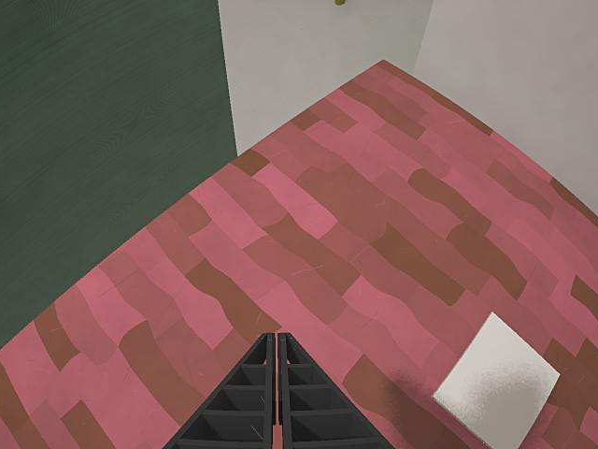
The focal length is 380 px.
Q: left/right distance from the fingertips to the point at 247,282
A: left by 2.2 cm
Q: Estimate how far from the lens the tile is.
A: 23.3 cm
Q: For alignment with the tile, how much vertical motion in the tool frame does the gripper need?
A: down by 10.7 cm
